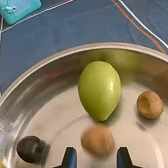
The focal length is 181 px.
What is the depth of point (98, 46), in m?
0.168
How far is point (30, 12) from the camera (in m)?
0.270
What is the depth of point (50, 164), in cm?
16.2
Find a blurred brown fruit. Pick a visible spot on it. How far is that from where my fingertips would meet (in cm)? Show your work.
Where the fingertips would meet: at (96, 155), depth: about 12.9 cm
Blurred brown fruit: at (97, 141), depth: about 15.2 cm
Ahead = object depth - fingertip depth = 15.2 - 12.9 = 2.3 cm
Right of the fingertips: about 0.1 cm
Down from the fingertips: about -0.7 cm
Distance = sqrt(ahead^2 + right^2 + down^2) = sqrt(2.3^2 + 0.1^2 + (-0.7)^2) = 2.4 cm
